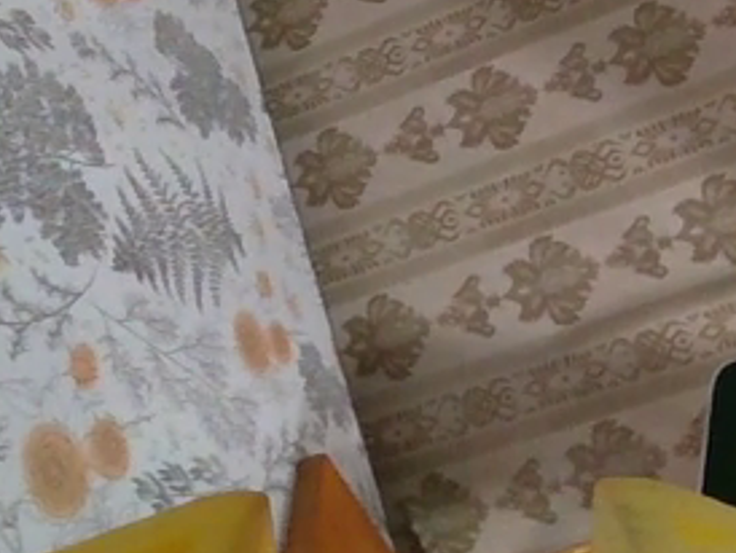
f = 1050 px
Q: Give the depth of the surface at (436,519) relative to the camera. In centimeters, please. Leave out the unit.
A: 80.0
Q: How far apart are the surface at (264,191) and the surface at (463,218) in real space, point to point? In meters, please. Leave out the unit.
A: 0.158
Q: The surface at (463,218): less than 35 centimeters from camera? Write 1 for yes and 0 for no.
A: 0
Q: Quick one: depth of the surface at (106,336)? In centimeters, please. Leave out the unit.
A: 50.9
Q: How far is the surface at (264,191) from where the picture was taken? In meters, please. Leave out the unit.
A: 0.749
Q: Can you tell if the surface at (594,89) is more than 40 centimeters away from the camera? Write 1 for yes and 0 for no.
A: 1
